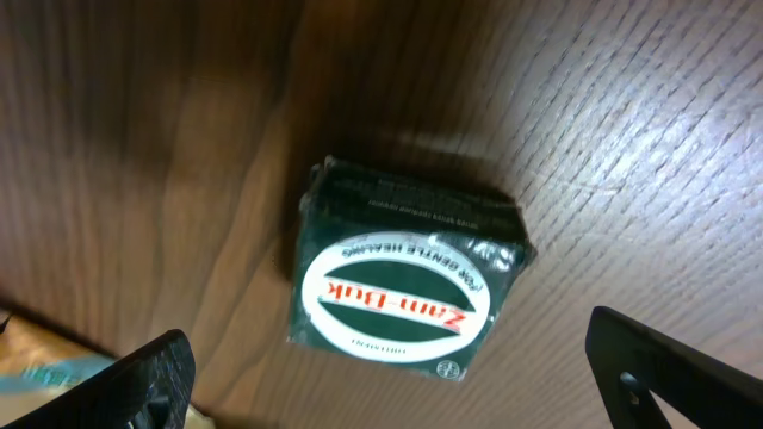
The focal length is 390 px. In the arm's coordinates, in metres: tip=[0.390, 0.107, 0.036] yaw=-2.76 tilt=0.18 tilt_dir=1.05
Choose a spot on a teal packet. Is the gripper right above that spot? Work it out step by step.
Teal packet: pixel (414, 248)
Going straight down, the gripper lands at: (388, 293)
Gap right in the picture ≈ 0.007 m
Gap up in the picture ≈ 0.017 m
Picture right, in the arm's axes = (cos(yaw), sin(yaw)) = (cos(-2.76), sin(-2.76)) = (-0.928, -0.372)
Picture up, in the arm's axes = (-sin(yaw), cos(yaw)) = (0.372, -0.928)
Move = gap right * picture right + gap up * picture up = 0.007 * (-0.928, -0.372) + 0.017 * (0.372, -0.928) = (0.000, -0.018) m
Goal = tip + move = (0.390, 0.107) + (0.000, -0.018) = (0.390, 0.089) m
Length of the move = sqrt(0.000^2 + (-0.018)^2) = 0.018 m
Lined up (within 0.02 m)? 0.018 < 0.02, so yes
